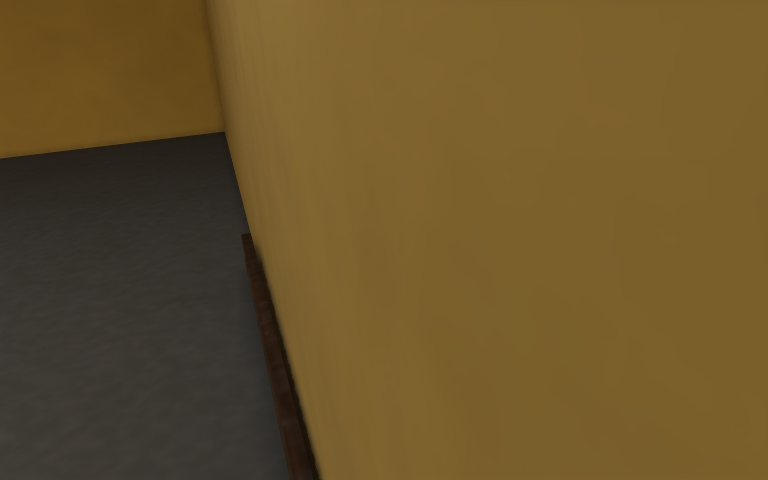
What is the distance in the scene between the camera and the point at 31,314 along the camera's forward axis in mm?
1854

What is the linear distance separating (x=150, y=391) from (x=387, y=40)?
1.352m

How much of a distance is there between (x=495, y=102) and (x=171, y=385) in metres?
1.424

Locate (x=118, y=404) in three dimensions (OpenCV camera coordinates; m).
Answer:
(-0.566, 0.351, 1.398)

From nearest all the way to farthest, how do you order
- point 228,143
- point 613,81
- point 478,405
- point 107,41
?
1. point 613,81
2. point 478,405
3. point 228,143
4. point 107,41

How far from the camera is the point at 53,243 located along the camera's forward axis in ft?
7.940

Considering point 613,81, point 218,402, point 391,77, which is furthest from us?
point 218,402

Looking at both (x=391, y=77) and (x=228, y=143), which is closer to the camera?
(x=391, y=77)

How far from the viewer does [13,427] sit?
1.347 m

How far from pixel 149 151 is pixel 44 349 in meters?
2.401

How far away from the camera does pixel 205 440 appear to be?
1.261 meters

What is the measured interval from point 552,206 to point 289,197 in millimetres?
612

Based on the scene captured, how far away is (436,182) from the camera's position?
225 millimetres

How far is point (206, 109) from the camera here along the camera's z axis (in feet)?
13.793

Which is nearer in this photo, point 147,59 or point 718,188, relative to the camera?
point 718,188

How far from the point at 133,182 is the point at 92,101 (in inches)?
45.16

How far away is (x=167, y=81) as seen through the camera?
13.412 feet

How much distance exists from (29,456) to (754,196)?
56.53 inches

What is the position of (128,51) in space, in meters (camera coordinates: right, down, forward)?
(-1.550, -1.143, 3.975)

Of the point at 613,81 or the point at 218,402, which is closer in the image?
the point at 613,81

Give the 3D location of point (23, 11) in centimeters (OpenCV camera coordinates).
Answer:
(-207.0, -131.2, 376.2)

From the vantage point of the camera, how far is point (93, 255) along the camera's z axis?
226.9 centimetres

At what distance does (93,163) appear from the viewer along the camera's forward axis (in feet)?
12.008
